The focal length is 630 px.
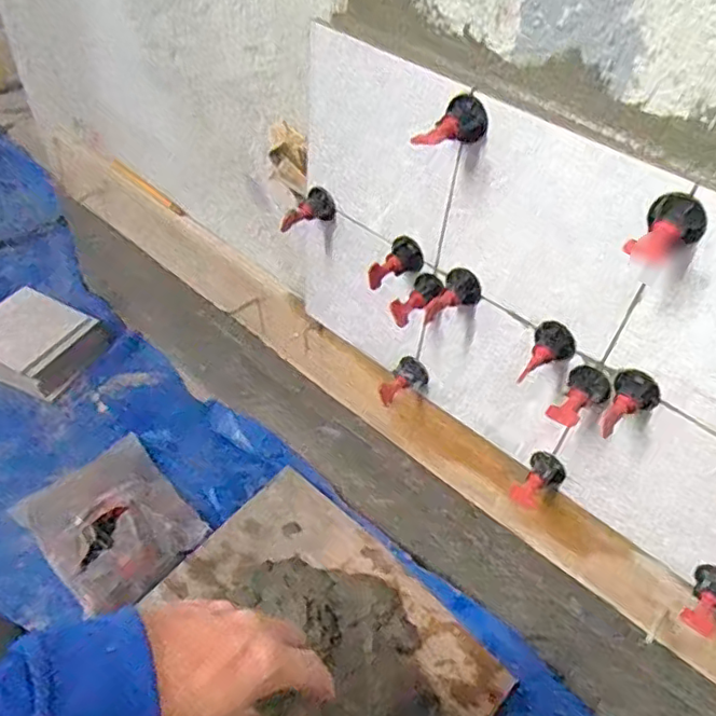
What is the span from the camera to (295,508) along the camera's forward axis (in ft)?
3.03

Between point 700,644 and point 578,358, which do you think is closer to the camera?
point 578,358

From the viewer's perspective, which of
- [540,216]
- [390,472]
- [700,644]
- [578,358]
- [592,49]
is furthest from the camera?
[390,472]

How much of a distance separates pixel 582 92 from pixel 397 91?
131 millimetres

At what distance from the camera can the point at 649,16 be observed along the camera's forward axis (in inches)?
13.26

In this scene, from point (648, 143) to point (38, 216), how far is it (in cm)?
144.1

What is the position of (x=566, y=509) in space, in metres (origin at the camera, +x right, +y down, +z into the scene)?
(0.189, 0.137, 0.568)

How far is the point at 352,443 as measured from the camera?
835 mm

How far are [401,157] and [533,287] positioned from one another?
0.14 metres

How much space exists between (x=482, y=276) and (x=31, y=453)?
0.84m

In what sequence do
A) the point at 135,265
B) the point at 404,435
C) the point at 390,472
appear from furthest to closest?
1. the point at 135,265
2. the point at 390,472
3. the point at 404,435

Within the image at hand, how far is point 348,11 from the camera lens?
0.47 meters

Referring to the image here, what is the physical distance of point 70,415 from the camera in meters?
1.05

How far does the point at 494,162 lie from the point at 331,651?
627 mm

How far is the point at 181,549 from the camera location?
2.850 ft

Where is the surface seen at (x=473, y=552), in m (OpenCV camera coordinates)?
(0.139, 0.233, 0.751)

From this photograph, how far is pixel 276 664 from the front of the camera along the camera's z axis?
0.35 m

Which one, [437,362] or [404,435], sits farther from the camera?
[404,435]

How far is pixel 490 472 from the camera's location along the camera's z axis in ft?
2.00

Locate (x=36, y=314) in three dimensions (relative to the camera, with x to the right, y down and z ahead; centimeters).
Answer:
(-54.3, -7.4, 105.9)

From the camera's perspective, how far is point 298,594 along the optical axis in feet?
2.67

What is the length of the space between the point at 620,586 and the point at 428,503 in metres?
0.25

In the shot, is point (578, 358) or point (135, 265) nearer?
point (578, 358)
